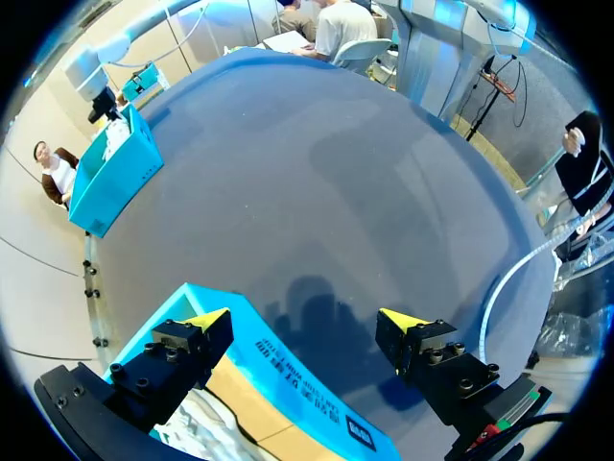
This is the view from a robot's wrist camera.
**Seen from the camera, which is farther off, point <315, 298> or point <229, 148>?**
point <229, 148>

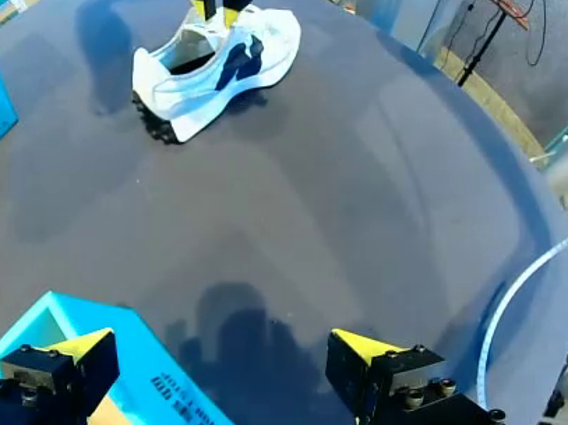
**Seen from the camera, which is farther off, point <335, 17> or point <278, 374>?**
point <335, 17>

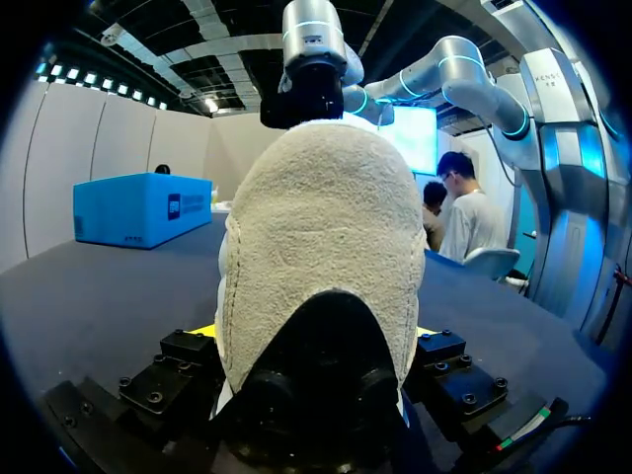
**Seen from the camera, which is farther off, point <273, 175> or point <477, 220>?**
point <477, 220>

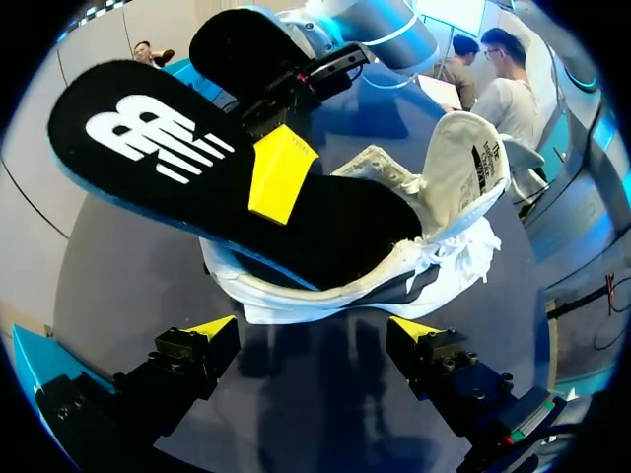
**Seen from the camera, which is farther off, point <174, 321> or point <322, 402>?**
point <174, 321>

